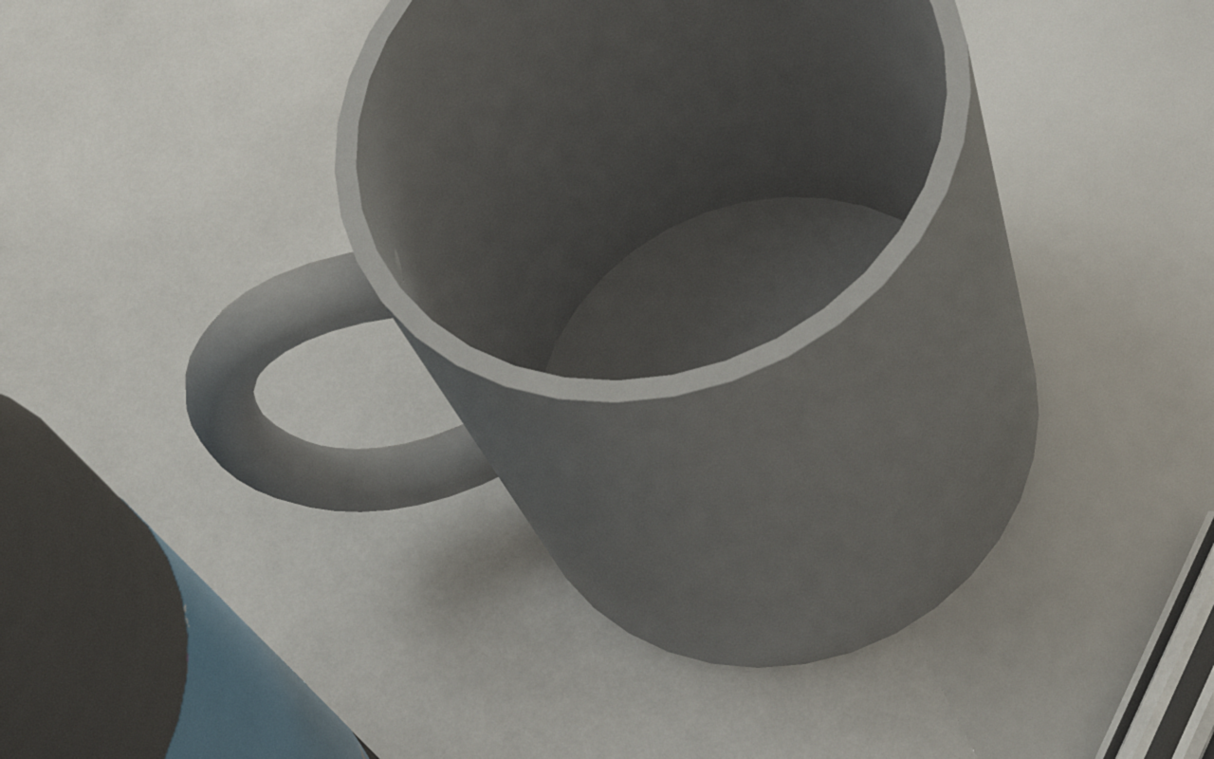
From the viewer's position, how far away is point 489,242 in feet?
1.317

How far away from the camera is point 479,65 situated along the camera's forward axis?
14.89 inches

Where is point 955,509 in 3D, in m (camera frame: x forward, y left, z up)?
(0.383, -0.051, -0.019)

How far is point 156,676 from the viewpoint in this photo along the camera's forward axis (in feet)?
0.952

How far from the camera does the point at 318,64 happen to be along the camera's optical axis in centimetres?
47.9

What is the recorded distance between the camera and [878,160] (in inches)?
16.33

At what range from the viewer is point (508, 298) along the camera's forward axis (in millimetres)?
413

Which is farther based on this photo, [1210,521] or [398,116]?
[1210,521]

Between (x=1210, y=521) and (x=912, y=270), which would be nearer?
(x=912, y=270)

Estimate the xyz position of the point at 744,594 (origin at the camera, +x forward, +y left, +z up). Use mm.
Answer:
(378, -20, -31)

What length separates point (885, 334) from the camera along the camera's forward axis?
330 mm

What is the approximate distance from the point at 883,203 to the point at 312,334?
0.373 feet

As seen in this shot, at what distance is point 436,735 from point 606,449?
95 mm

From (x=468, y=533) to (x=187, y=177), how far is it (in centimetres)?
9.4

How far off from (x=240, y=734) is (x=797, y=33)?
0.142 m

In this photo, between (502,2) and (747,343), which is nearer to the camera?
(502,2)

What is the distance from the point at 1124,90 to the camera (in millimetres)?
436

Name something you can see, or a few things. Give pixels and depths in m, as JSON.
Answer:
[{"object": "mug", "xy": [668, 260], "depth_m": 0.437}]
